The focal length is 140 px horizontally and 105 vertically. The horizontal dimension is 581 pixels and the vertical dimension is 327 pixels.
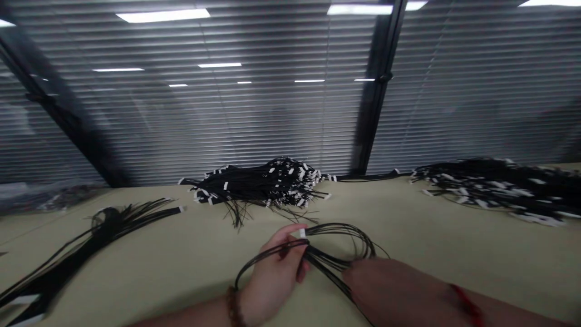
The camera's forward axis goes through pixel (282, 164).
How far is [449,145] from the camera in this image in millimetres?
602

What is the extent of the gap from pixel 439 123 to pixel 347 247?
0.711 m

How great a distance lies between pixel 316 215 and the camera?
14.86 inches

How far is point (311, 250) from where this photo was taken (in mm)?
232

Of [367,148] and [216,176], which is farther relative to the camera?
[367,148]

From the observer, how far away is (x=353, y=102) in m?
0.631

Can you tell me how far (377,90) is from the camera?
472 millimetres

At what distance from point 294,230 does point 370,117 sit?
0.555 metres

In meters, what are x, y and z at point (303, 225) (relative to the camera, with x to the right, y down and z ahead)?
(0.035, 0.138, 0.245)

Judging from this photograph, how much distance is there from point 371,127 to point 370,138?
0.051m

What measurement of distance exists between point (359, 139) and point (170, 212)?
2.411 ft

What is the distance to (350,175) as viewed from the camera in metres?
0.633

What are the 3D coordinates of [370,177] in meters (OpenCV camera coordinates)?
(0.370, 0.069, 0.605)

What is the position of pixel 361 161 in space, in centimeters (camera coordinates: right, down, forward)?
(33.6, -1.8, 61.5)

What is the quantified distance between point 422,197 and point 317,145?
0.408 m

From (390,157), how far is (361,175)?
0.161 metres

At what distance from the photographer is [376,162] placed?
0.627 metres

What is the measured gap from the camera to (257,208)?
0.423m

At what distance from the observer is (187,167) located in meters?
0.606
